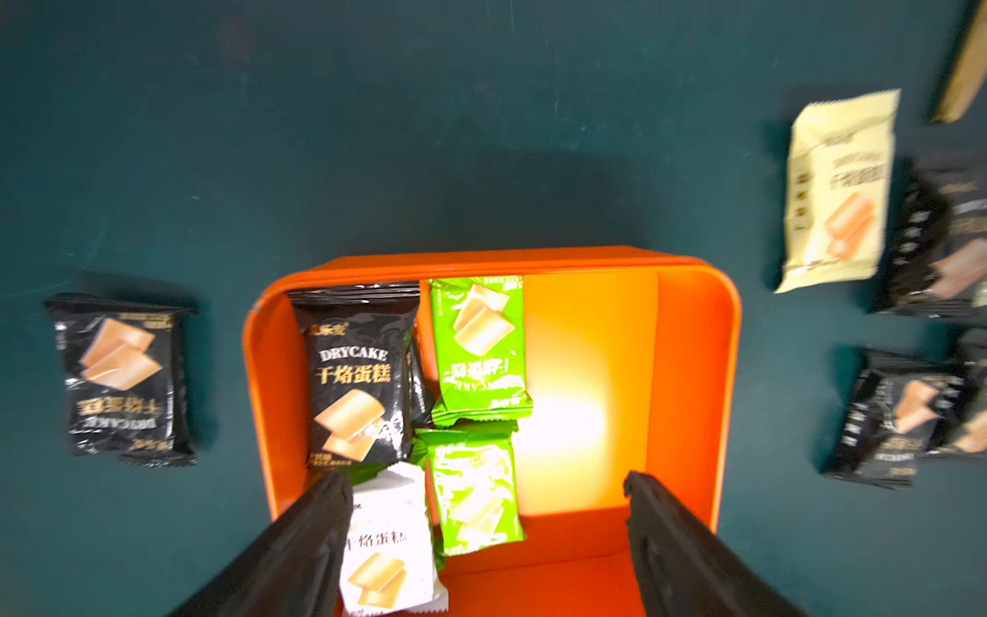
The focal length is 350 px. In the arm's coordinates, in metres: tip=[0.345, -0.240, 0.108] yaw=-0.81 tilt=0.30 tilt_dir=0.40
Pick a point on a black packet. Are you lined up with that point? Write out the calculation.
Black packet: at (355, 374)
Where the gripper would land: (473, 381)
Error right in the image ≈ -0.052 m
Error up in the image ≈ 0.011 m
Image right, in the arm's axes = (cos(yaw), sin(yaw)) = (cos(-0.81), sin(-0.81)) = (0.689, -0.724)
Image up, in the arm's axes = (-sin(yaw), cos(yaw)) = (0.724, 0.689)
Move = error right × image right + error up × image up = -0.052 × (0.689, -0.724) + 0.011 × (0.724, 0.689) = (-0.028, 0.045) m
Goal = tip + move = (0.345, -0.240) + (-0.028, 0.045) = (0.317, -0.195) m
Distance to move = √((-0.028)² + 0.045²) = 0.053 m
Lined up (within 0.02 m)? 0.053 ≥ 0.02, so no
